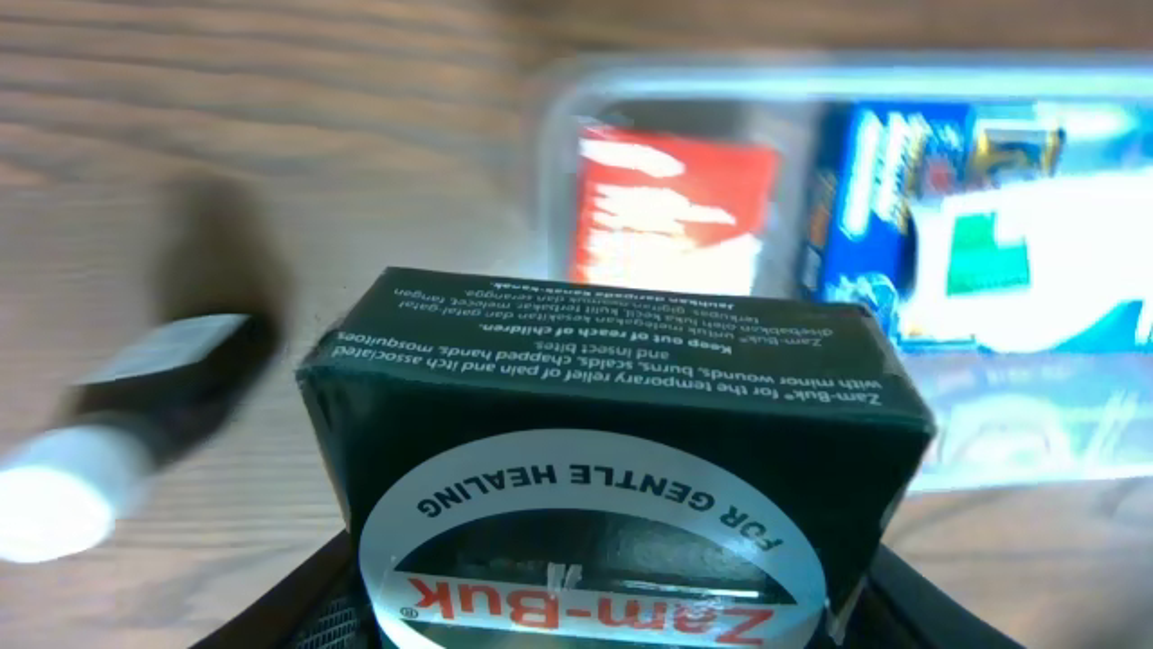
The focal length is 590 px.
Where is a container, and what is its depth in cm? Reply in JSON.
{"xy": [1009, 82], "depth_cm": 24.8}
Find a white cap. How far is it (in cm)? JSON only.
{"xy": [62, 498], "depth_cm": 15.0}
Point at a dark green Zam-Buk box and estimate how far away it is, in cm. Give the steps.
Position in the image: (613, 406)
Endpoints: (325, 458), (921, 458)
Apparent span = 921 − 325 = 596 px
Actual span ≈ 6.2 cm
Distance = focal length × actual span ÷ apparent span = 590 × 6.2 ÷ 596 = 6.1 cm
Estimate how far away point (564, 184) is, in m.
0.244
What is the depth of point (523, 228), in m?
0.249
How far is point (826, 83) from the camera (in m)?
0.241
